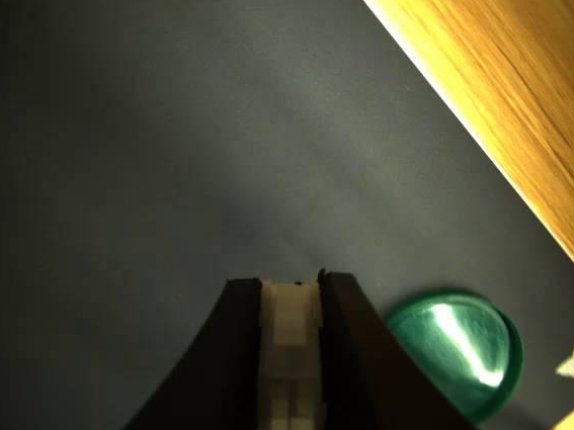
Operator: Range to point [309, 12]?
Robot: 28.4 cm
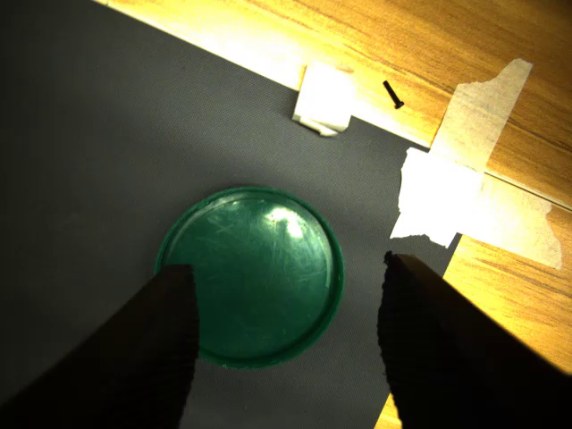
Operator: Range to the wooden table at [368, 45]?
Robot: 22.9 cm
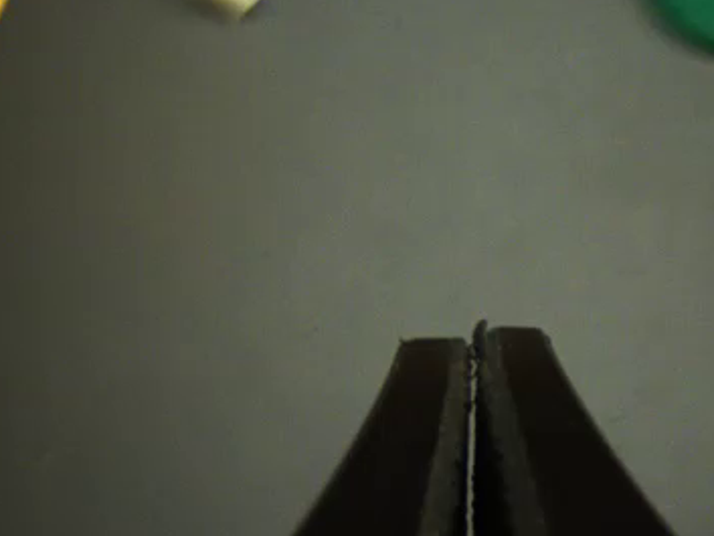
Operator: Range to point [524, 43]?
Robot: 46.1 cm
